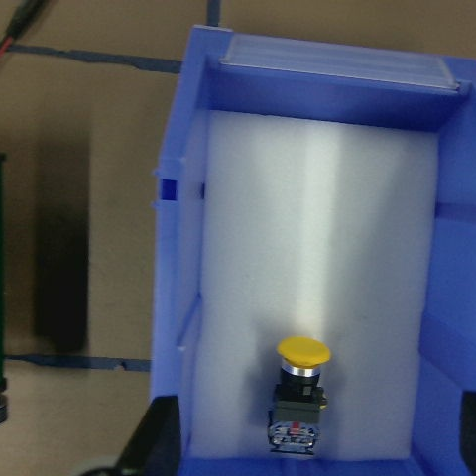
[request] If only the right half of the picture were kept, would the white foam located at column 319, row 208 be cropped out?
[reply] no
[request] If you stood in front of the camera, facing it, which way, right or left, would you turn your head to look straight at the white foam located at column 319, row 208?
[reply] left
